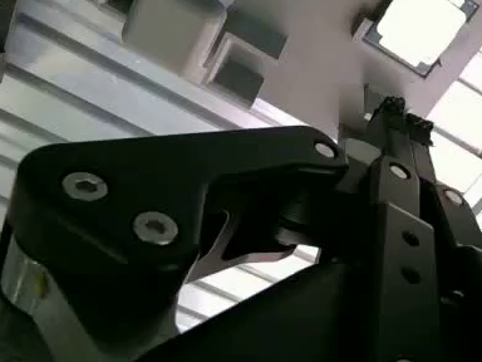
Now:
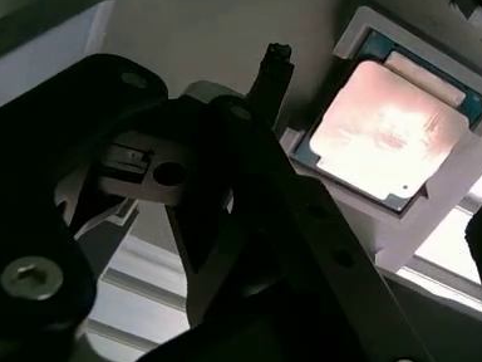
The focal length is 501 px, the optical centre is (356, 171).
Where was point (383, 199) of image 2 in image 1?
[416, 66]
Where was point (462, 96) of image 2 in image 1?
[462, 1]
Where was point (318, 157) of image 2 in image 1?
[380, 36]
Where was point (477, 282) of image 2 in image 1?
[469, 140]
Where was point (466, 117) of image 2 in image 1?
[464, 14]
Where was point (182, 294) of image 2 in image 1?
hidden
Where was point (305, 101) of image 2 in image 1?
[373, 5]
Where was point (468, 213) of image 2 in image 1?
[464, 86]
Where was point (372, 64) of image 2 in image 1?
out of view
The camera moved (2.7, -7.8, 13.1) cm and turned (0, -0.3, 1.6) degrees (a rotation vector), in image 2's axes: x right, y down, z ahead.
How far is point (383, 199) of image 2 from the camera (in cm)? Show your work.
Same point in image 1: (416, 66)
Lens distortion: small
Corrected for the turn = (416, 66) rotated by (0, 0.3, -1.6) degrees = (416, 64)
Disparity in y = 64 - 199 = -135 px
Pixels from centre = 64 - 171 = -107 px
Depth = (focal length * move down - pixels from centre * move ahead) / disparity = (501 * (-7.8) - (-107) * 13.1) / (-135) = (-3907.8 - (-1401.7)) / (-135) = -2506.1 / (-135) = 18.6 cm
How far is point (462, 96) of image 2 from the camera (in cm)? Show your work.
Same point in image 1: (462, 1)
Lens distortion: small
Corrected for the turn = (462, 1) rotated by (0, 0.3, -1.6) degrees = (460, -2)
Disparity in y = -2 - 96 = -98 px
Pixels from centre = -2 - 171 = -173 px
Depth = (focal length * move down - pixels from centre * move ahead) / disparity = (501 * (-7.8) - (-173) * 13.1) / (-98) = (-3907.8 - (-2266.3)) / (-98) = -1641.5 / (-98) = 16.8 cm
